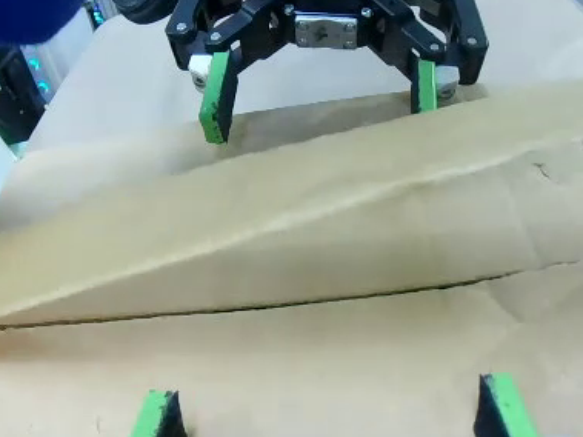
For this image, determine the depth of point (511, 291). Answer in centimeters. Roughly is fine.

30cm.

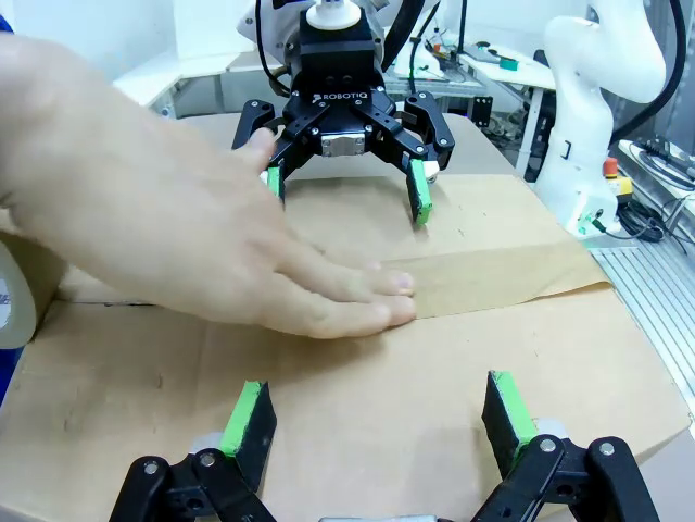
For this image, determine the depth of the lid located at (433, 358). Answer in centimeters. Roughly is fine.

17cm.

